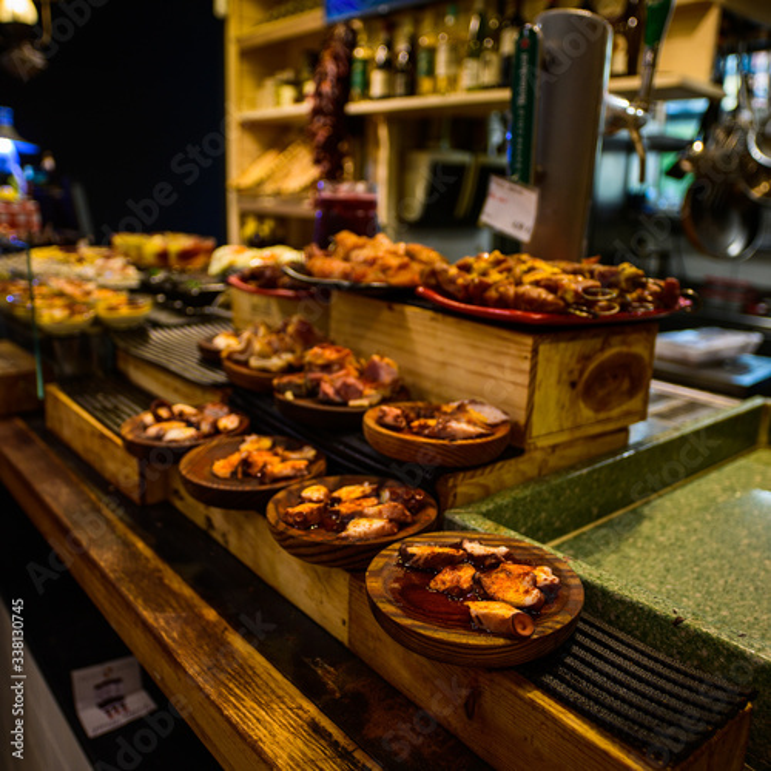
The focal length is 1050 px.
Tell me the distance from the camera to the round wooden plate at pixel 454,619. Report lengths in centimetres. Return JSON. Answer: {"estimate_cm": 86.4}
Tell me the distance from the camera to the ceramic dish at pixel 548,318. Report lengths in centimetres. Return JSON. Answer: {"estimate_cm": 106.7}
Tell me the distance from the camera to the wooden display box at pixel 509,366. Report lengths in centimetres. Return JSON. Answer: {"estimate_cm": 110.6}
